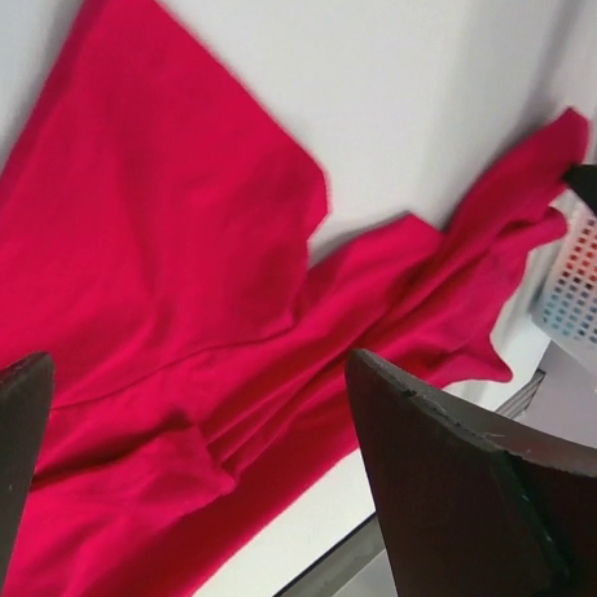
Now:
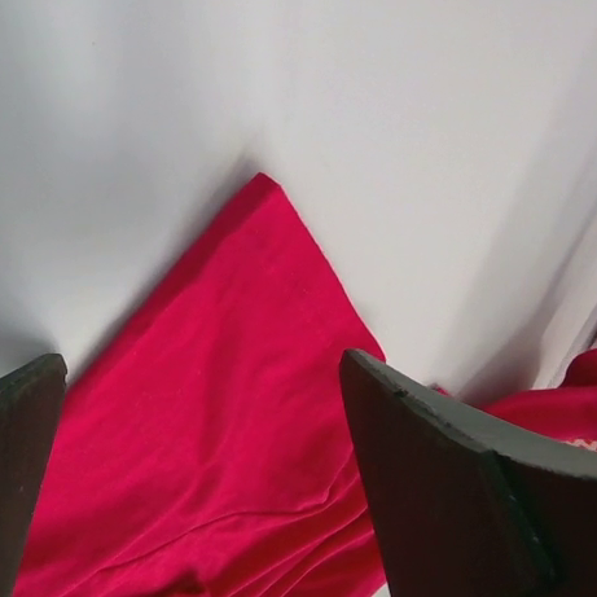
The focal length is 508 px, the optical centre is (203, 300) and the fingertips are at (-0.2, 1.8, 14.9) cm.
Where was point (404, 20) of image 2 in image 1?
out of view
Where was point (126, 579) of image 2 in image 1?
[104, 416]
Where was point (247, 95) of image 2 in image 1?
out of view
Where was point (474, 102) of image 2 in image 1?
out of view
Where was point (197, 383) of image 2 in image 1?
[116, 209]
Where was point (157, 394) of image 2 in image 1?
[74, 222]
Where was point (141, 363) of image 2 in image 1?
[43, 188]
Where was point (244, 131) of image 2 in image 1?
out of view
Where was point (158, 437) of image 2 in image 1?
[94, 269]
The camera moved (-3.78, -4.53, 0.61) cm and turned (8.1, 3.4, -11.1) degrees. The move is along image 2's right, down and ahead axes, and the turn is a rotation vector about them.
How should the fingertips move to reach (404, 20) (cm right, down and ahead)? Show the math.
Match in image 1: out of view, so can't triangulate
Estimated depth ≈ 17.0 cm
Right of the camera = (x - centre x) * depth / focal length = (404 - 203) * 17.0 / 508 = 6.7 cm
Down from the camera = (y - centre y) * depth / focal length = (20 - 300) * 17.0 / 508 = -9.4 cm
From the fingertips = (right, down, depth) - fingertips = (6.7, -9.4, 17.0) - (-0.2, 1.8, 14.9) = (6.9, -11.2, 2.1) cm
Would closing now pinch that exact spot? no
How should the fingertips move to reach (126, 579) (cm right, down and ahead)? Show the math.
Match in image 1: (104, 416)
Lens distortion: small
With the camera's turn undone = (104, 416) rotated by (-8.1, -3.4, 11.1) degrees = (39, 471)
Disparity in y = 471 - 579 = -108 px
Pixels from centre = 471 - 300 = 171 px
Depth = (focal length * move down - pixels from centre * move ahead) / disparity = (508 * (-4.53) - 171 * 0.61) / (-108) = (-2301.24 - 104.31) / (-108) = -2405.55 / (-108) = 22.3 cm
Right of the camera = (x - centre x) * depth / focal length = (126 - 203) * 22.3 / 508 = -3.4 cm
Down from the camera = (y - centre y) * depth / focal length = (579 - 300) * 22.3 / 508 = 12.2 cm
From the fingertips = (right, down, depth) - fingertips = (-3.4, 12.2, 22.3) - (-0.2, 1.8, 14.9) = (-3.2, 10.4, 7.4) cm
Would closing now pinch that exact spot? no
